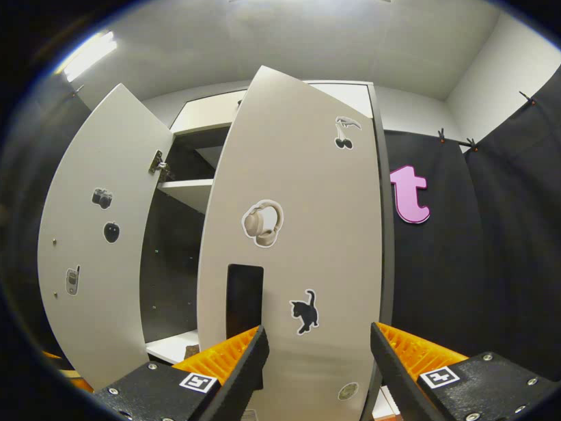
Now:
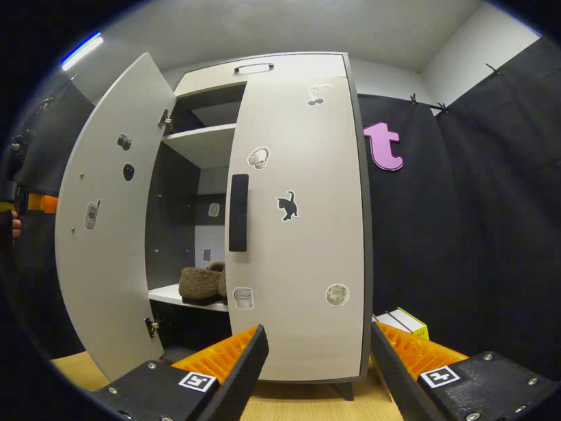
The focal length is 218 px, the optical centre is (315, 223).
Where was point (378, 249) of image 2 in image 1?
[396, 310]
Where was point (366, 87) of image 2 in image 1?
[391, 122]
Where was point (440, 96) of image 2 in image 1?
[468, 130]
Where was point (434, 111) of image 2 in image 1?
[462, 149]
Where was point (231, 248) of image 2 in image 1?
hidden
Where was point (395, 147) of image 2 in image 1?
[421, 195]
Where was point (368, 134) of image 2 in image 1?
[394, 181]
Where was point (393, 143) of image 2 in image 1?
[419, 190]
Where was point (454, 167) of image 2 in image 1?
[484, 215]
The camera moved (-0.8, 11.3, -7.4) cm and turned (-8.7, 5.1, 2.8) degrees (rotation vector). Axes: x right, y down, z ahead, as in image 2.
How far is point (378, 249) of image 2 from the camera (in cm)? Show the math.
In image 1: (396, 310)
Lens distortion: too large to triangulate
Depth ≈ 82.3 cm
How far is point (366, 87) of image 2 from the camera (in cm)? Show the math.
In image 1: (391, 122)
Lens distortion: too large to triangulate
Depth ≈ 141.1 cm
